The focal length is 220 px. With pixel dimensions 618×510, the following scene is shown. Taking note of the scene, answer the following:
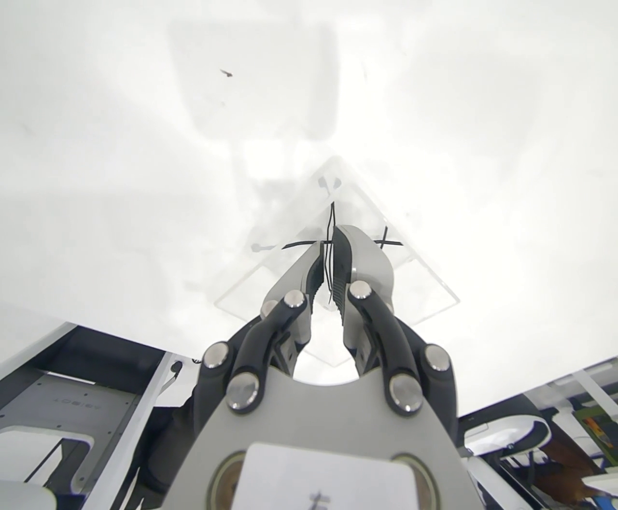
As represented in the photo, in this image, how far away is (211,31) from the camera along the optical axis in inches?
3.40

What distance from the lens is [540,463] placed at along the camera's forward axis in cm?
168.6

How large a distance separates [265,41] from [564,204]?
188mm

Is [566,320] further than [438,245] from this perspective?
Yes

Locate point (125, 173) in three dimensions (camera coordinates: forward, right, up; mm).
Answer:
(115, -108, 35)

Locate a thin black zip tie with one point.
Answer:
[330,268]

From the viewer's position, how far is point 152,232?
0.445 feet

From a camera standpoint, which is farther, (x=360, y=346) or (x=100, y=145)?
(x=100, y=145)

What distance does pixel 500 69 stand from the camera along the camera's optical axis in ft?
0.315

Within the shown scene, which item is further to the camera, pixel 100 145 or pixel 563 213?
pixel 563 213

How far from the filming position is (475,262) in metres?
0.158

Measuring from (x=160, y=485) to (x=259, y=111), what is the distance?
3.895 feet

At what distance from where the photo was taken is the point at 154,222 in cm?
13.2

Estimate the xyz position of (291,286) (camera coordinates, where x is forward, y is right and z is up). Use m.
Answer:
(0.096, -0.016, -0.021)

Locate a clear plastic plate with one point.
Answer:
(429, 290)

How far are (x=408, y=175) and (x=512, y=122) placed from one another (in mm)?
54

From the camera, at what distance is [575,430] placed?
1.880 metres

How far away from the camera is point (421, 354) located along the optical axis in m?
0.069

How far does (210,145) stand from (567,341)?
1.163 feet
